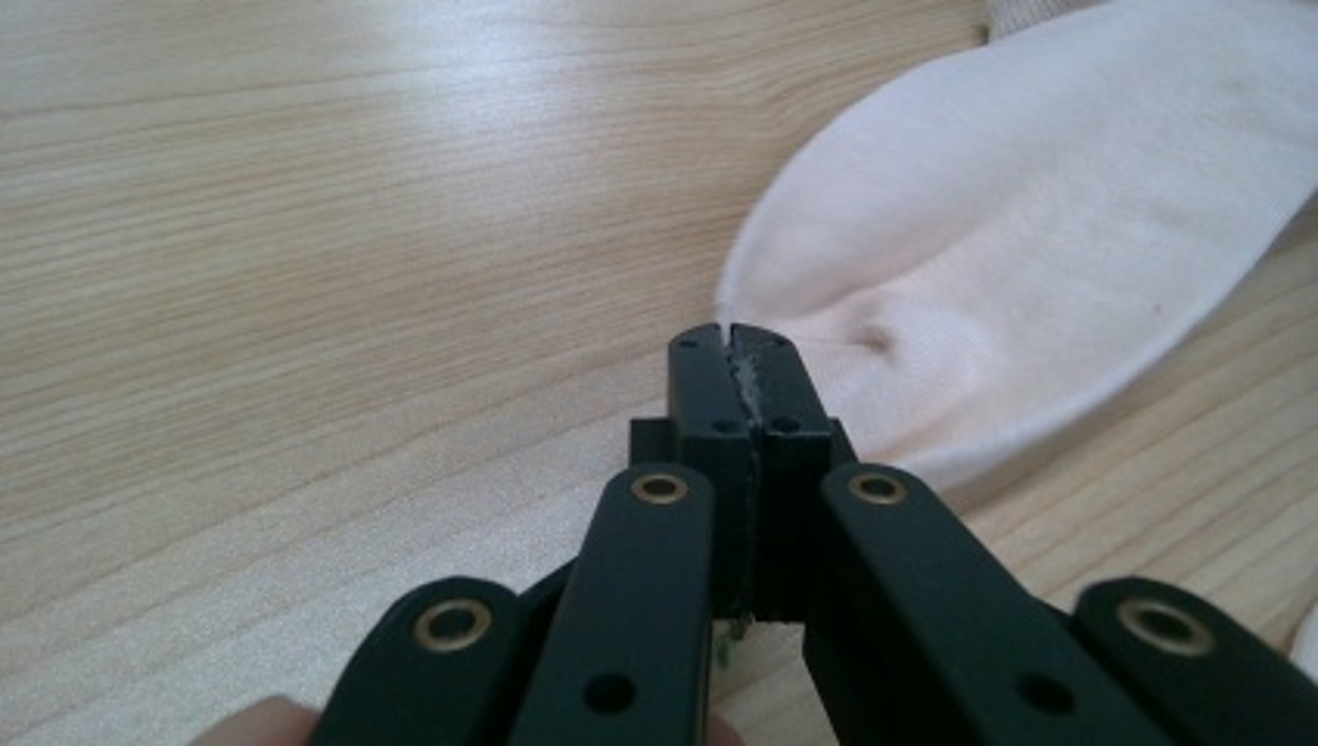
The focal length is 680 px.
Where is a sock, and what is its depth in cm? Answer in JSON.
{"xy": [999, 237], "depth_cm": 13.2}
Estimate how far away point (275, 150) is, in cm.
13.1
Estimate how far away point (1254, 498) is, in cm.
12.0
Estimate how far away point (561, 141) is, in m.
0.143
